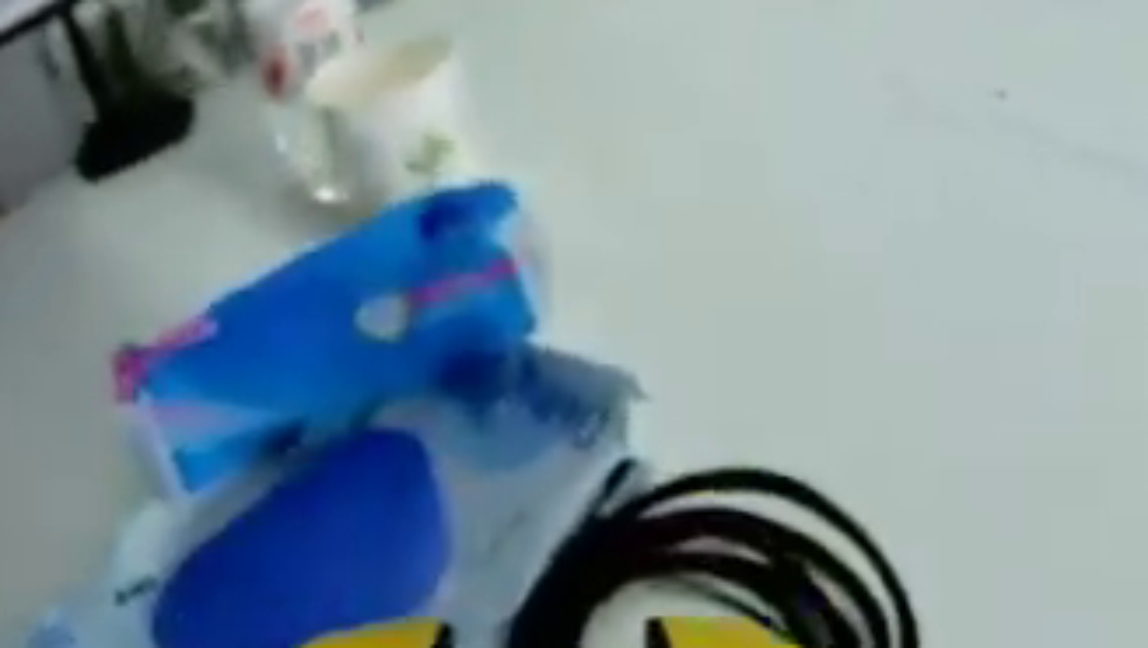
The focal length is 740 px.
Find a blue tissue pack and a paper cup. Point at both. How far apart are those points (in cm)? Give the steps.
Blue tissue pack: at (369, 316), depth ≈ 22.6 cm
Paper cup: at (393, 106), depth ≈ 29.1 cm
Difference across the image ≈ 8.3 cm
Depth difference = 29.1 - 22.6 = 6.5 cm
Total distance = √(difference across the image² + depth difference²) = √(8.3² + 6.5²) = 10.5 cm
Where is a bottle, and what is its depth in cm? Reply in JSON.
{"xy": [299, 12], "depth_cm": 31.4}
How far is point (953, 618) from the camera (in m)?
0.166
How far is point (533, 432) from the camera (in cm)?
22.1
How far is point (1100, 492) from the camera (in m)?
0.179
